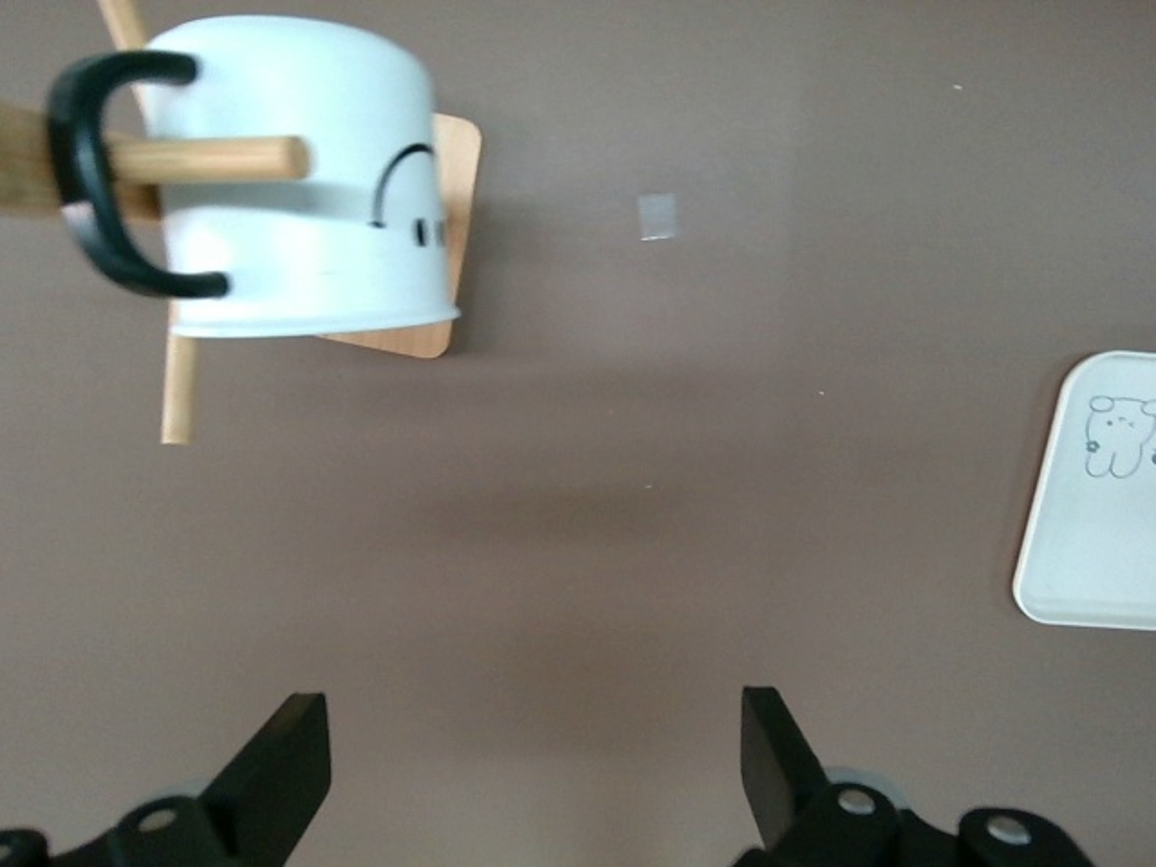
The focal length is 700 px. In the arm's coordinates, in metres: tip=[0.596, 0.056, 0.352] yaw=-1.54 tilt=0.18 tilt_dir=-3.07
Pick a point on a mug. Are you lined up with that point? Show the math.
Mug: at (335, 251)
Going straight down, the gripper lands at: (564, 397)
Gap right in the picture ≈ -0.061 m
Gap up in the picture ≈ 0.104 m
Picture right, in the arm's axes = (cos(yaw), sin(yaw)) = (cos(-1.54), sin(-1.54)) = (0.031, -1.000)
Picture up, in the arm's axes = (-sin(yaw), cos(yaw)) = (1.000, 0.031)
Move = gap right * picture right + gap up * picture up = -0.061 * (0.031, -1.000) + 0.104 * (1.000, 0.031) = (0.102, 0.064) m
Goal = tip + move = (0.596, 0.056) + (0.102, 0.064) = (0.698, 0.120) m
Distance to move = sqrt(0.102^2 + 0.064^2) = 0.120 m
Lined up (within 0.02 m)? 0.120 >= 0.02, so no
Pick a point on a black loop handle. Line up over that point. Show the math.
Black loop handle: at (78, 98)
Going straight down, the gripper lands at: (564, 397)
Gap right in the picture ≈ -0.108 m
Gap up in the picture ≈ 0.140 m
Picture right, in the arm's axes = (cos(yaw), sin(yaw)) = (cos(-1.54), sin(-1.54)) = (0.031, -1.000)
Picture up, in the arm's axes = (-sin(yaw), cos(yaw)) = (1.000, 0.031)
Move = gap right * picture right + gap up * picture up = -0.108 * (0.031, -1.000) + 0.140 * (1.000, 0.031) = (0.137, 0.112) m
Goal = tip + move = (0.596, 0.056) + (0.137, 0.112) = (0.733, 0.168) m
Distance to move = sqrt(0.137^2 + 0.112^2) = 0.177 m
Lined up before the move (within 0.02 m)? 0.177 >= 0.02, so no
